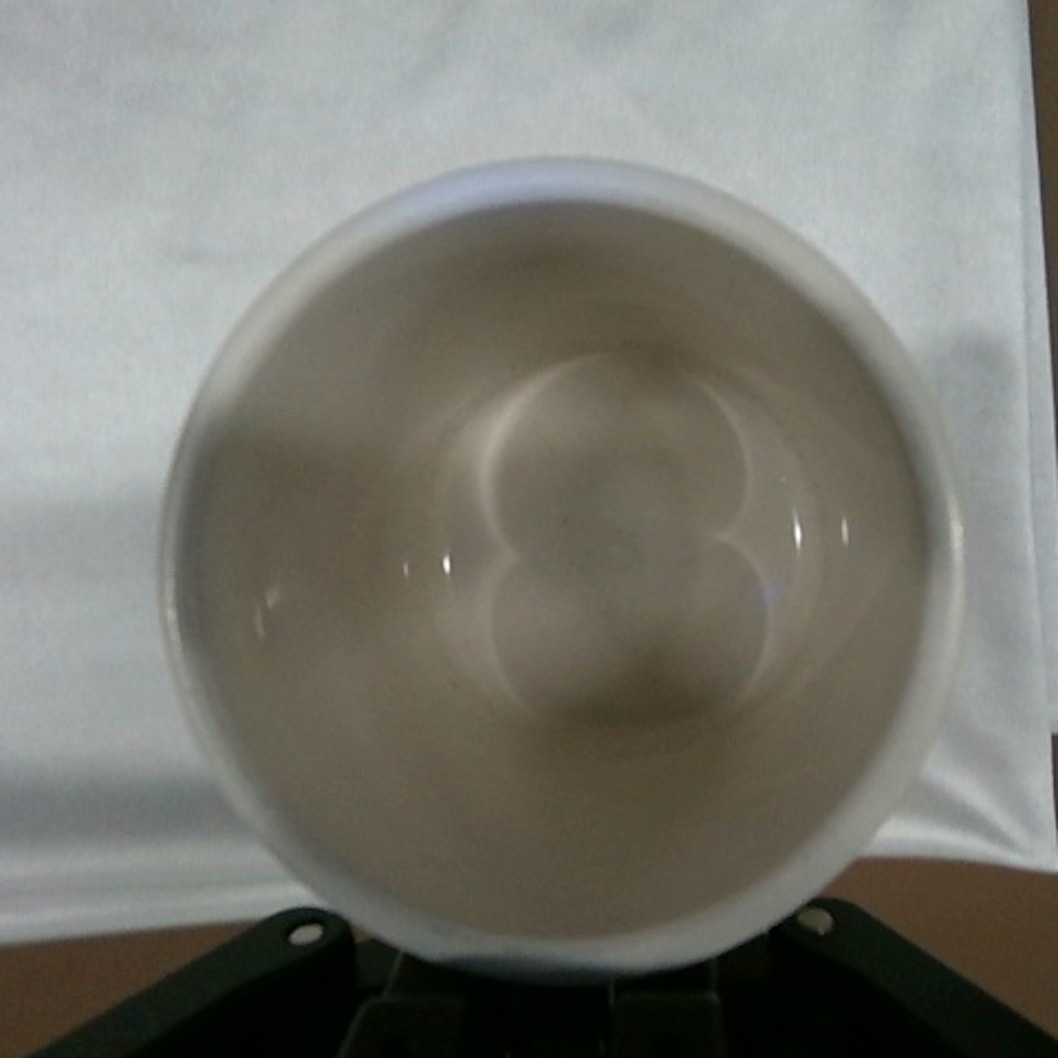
The true width of the cup is 0.10 m.
